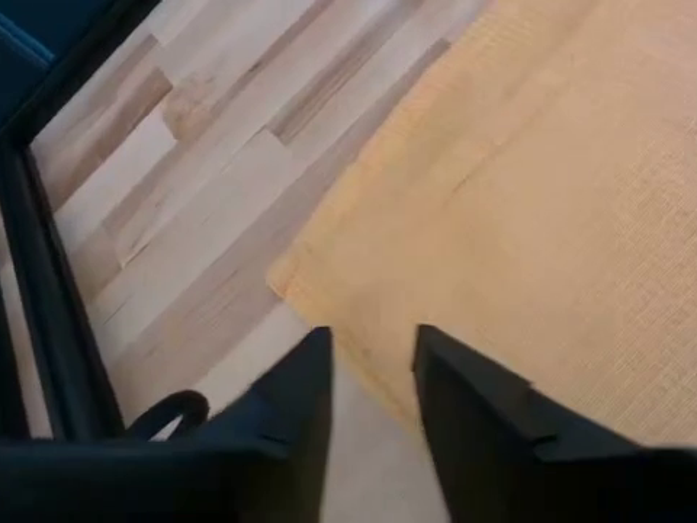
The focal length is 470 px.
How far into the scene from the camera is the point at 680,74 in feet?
0.55

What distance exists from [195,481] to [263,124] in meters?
0.23

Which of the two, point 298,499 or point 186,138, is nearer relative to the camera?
point 298,499

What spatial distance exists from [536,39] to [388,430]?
0.535ft

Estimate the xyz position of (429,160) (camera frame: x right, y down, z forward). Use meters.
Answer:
(0.032, -0.041, 0.194)

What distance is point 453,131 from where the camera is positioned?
19.4 centimetres

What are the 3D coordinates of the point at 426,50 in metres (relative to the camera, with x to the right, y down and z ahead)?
(0.035, -0.096, 0.216)

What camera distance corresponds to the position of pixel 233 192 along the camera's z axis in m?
0.23

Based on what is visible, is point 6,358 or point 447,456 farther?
point 6,358

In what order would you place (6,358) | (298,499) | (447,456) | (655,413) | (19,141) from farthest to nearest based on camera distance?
1. (19,141)
2. (6,358)
3. (655,413)
4. (447,456)
5. (298,499)

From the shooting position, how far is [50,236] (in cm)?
27.3

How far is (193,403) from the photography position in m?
0.20

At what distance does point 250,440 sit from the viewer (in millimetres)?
57

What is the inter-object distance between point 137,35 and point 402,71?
0.746 feet

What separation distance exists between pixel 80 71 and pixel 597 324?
38.1 cm

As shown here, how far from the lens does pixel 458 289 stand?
0.555 feet

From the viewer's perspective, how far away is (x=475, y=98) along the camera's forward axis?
196mm

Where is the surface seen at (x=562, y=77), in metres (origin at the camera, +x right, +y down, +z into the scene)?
(0.081, -0.070, 0.184)

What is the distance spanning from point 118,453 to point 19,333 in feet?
0.94

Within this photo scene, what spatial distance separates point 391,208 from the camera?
0.19 m

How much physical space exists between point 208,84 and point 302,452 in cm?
26.1

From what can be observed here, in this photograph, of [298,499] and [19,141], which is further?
[19,141]

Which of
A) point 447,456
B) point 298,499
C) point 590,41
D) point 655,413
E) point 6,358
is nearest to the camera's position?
point 298,499
